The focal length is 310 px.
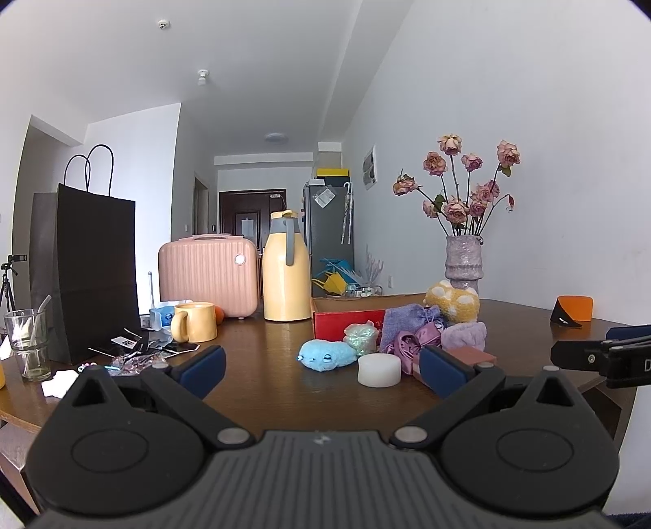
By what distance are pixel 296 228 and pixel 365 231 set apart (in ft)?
7.472

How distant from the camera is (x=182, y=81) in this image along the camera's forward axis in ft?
7.686

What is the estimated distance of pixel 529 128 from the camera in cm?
77.6

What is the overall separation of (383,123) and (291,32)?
1094mm

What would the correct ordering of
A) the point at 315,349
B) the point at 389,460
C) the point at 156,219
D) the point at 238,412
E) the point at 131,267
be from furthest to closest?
1. the point at 156,219
2. the point at 131,267
3. the point at 315,349
4. the point at 238,412
5. the point at 389,460

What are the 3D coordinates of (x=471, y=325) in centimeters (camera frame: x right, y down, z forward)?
(24.9, 9.1, 46.6)

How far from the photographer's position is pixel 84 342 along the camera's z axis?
0.424 metres

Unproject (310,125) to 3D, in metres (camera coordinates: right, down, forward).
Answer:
(-0.182, -1.934, 3.717)

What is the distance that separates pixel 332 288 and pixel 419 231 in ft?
4.928

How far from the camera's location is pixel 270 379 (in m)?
0.419

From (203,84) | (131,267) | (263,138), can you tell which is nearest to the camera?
(131,267)

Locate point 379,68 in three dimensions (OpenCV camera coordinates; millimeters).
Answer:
(487, -1775, 2194)

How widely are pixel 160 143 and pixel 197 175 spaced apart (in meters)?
1.040

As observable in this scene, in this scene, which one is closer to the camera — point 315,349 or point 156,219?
point 315,349

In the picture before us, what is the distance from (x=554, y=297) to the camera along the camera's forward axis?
75.0cm

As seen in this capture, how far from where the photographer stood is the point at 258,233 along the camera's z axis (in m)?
5.181

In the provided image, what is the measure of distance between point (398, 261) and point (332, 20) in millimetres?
1949

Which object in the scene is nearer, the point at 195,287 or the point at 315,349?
the point at 315,349

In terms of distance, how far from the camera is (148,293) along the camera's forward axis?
2.786m

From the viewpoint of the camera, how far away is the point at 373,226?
2.803m

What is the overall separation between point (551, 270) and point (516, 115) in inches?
22.06

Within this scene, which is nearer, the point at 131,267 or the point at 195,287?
the point at 131,267

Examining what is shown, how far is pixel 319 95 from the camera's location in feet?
9.579
